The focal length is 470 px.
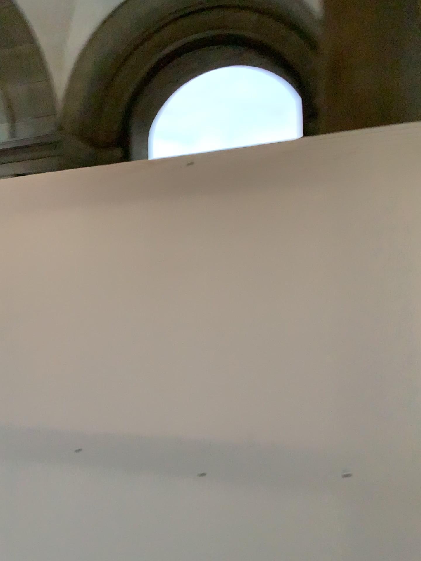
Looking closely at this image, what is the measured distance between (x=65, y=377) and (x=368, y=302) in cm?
114

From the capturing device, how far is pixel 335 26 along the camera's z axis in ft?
5.62

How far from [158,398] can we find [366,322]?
758mm

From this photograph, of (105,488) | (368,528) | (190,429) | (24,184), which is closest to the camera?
(368,528)

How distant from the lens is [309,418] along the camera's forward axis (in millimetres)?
1455

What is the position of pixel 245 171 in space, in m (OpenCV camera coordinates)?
(0.12, -0.35, 1.55)

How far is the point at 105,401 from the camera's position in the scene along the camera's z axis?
1718 mm

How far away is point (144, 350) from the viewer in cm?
166

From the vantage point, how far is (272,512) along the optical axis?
4.89 ft

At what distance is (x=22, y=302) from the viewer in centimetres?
186

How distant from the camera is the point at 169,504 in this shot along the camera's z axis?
162cm

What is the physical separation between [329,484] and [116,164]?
4.30ft

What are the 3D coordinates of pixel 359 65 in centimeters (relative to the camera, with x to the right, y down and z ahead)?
(52, -72, 160)

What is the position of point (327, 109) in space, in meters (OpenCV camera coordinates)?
(0.44, -0.62, 1.75)

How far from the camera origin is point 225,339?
1560 millimetres

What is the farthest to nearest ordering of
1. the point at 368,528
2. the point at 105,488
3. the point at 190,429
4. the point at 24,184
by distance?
the point at 24,184 > the point at 105,488 > the point at 190,429 > the point at 368,528

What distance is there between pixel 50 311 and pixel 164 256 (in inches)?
20.9

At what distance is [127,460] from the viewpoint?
1.68 metres

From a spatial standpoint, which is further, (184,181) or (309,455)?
(184,181)

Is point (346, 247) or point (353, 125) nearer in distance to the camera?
point (346, 247)

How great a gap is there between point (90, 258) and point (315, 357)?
0.90 metres

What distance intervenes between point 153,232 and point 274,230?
0.44 meters

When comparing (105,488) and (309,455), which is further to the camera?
(105,488)
